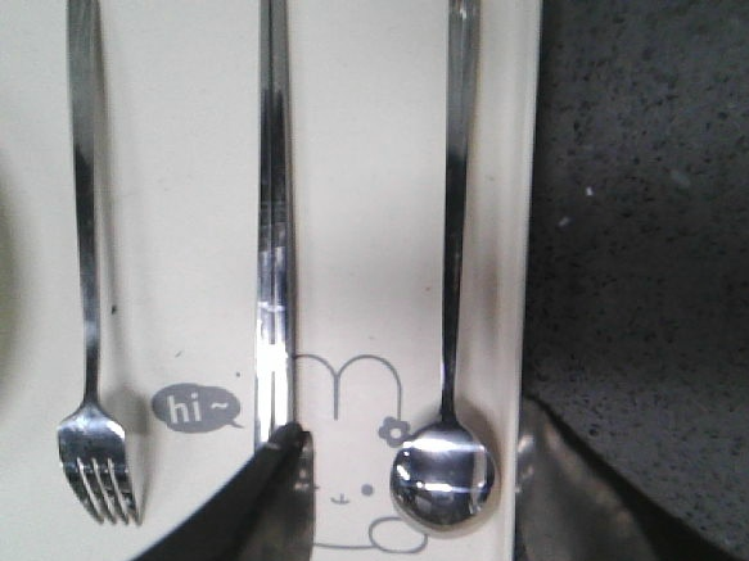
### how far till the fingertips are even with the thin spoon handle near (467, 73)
11.8 centimetres.

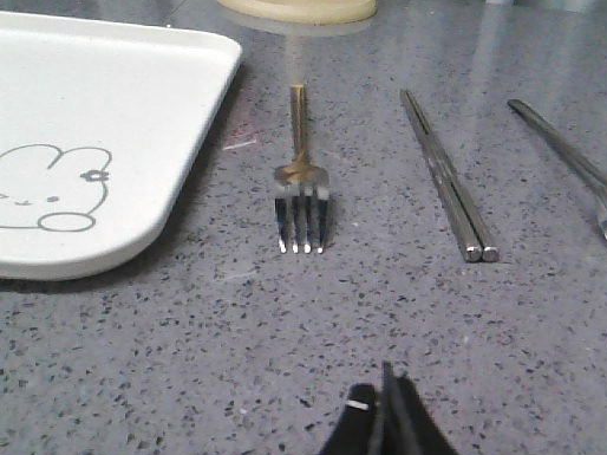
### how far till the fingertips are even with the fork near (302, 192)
13.4 centimetres.

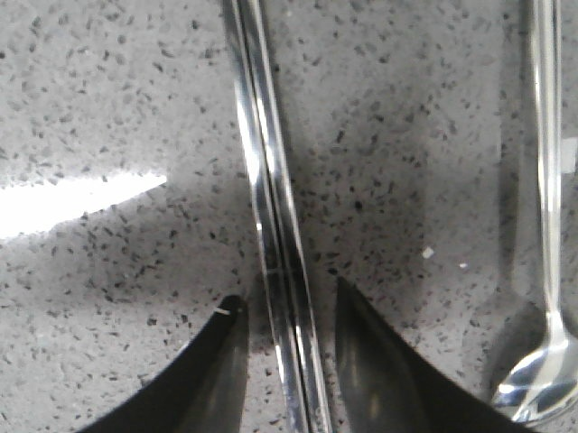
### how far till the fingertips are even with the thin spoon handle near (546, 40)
3.1 centimetres.

